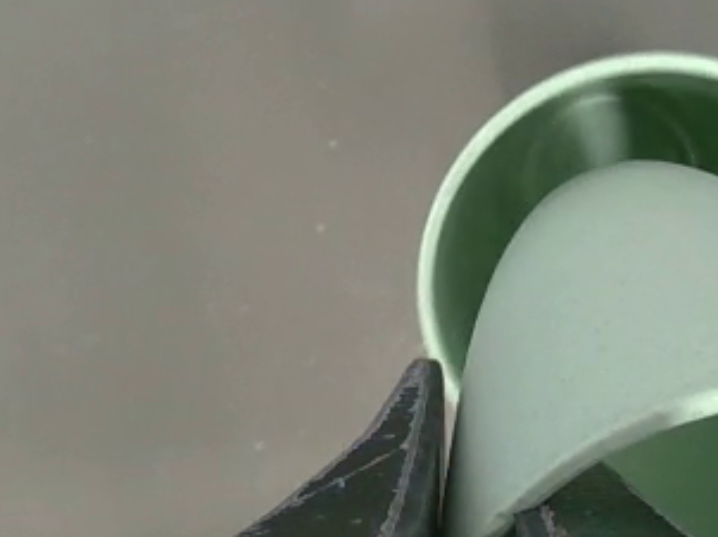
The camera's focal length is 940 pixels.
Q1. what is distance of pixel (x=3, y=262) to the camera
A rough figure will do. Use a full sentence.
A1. Along the camera's viewing axis, pixel (x=3, y=262) is 34cm out.

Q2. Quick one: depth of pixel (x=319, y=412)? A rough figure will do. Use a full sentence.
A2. Pixel (x=319, y=412) appears at a camera distance of 33cm.

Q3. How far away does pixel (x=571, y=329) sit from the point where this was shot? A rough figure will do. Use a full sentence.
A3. Pixel (x=571, y=329) is at a depth of 11cm.

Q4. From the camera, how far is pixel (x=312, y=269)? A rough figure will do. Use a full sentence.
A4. The depth of pixel (x=312, y=269) is 32cm.

